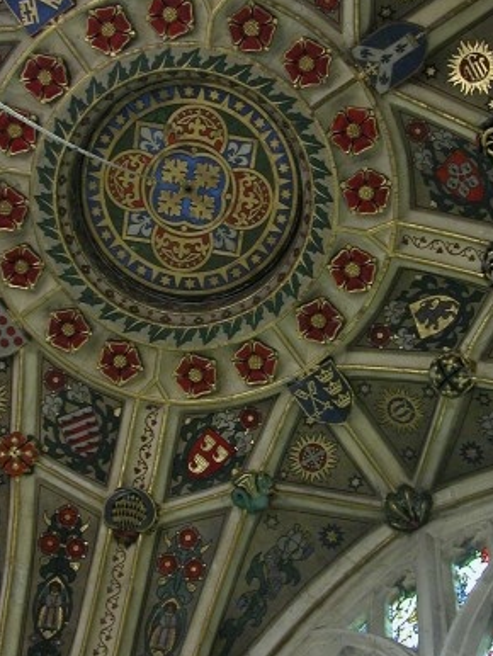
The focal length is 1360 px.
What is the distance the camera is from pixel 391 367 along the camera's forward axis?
11149 millimetres

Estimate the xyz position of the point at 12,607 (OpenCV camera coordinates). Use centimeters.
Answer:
(-193, 231, 1127)

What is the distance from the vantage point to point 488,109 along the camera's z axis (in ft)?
33.0

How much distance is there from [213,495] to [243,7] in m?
4.09

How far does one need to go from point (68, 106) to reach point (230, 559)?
4038 mm

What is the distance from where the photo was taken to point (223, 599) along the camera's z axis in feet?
37.7

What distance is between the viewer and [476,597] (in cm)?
991

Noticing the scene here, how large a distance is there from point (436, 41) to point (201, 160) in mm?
2334

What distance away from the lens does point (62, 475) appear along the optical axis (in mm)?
11699

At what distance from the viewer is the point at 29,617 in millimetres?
11313

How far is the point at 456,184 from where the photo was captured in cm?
1049

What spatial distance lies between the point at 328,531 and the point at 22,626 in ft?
8.74

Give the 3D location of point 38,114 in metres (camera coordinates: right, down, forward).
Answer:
(-1.72, -1.76, 11.27)

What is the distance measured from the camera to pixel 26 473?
11.6m

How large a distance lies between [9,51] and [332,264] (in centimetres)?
314

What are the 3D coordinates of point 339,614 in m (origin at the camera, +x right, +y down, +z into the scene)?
(0.76, 2.36, 11.14)

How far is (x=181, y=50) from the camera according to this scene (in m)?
11.1

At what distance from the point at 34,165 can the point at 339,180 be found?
8.35 ft
